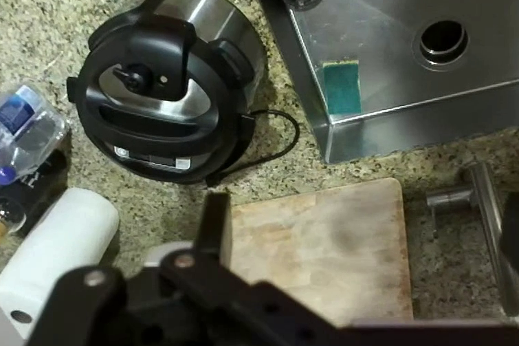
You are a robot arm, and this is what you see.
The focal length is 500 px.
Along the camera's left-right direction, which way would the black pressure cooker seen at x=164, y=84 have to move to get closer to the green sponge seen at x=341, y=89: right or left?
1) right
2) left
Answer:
1
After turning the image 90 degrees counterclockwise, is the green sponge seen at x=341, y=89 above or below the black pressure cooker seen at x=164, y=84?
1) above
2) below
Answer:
1
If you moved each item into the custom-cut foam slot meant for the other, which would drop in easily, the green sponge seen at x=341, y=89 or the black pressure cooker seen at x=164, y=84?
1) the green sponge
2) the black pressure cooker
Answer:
1
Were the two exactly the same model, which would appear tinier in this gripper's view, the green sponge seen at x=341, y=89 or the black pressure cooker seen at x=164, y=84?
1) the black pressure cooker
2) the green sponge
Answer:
2
